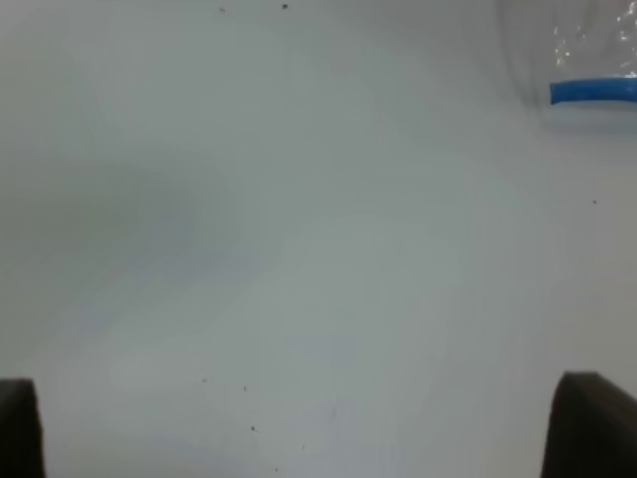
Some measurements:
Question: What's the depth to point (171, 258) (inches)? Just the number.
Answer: 10.2

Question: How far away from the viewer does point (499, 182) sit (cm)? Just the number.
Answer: 27.3

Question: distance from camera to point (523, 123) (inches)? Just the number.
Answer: 10.9

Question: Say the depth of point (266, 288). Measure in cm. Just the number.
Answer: 26.0

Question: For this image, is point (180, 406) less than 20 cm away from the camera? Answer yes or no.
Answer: no

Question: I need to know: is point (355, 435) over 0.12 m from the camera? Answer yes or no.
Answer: yes

